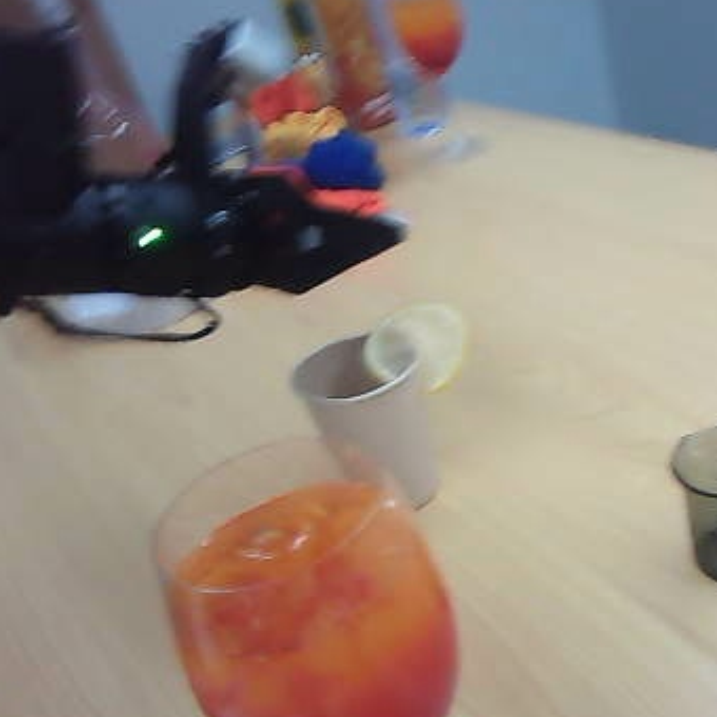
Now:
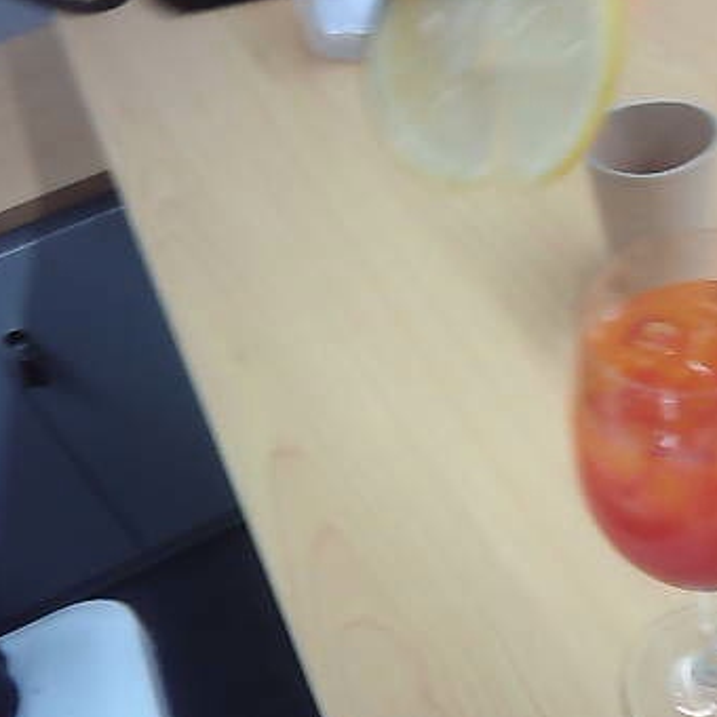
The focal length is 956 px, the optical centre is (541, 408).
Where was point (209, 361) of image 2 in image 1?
out of view
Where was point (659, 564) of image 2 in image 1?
out of view
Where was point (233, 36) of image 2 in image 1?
out of view
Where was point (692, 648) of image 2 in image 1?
out of view
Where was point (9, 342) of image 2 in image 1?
out of view
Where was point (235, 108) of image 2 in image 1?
out of view
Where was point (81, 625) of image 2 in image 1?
out of view
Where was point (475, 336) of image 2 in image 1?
hidden
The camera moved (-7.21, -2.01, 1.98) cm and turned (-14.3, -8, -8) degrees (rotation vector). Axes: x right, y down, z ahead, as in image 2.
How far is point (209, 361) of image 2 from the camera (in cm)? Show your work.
In image 1: out of view, so can't triangulate
Depth by eye ≈ 57.8 cm
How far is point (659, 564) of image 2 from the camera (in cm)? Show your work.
In image 1: out of view, so can't triangulate
Depth by eye ≈ 25.9 cm
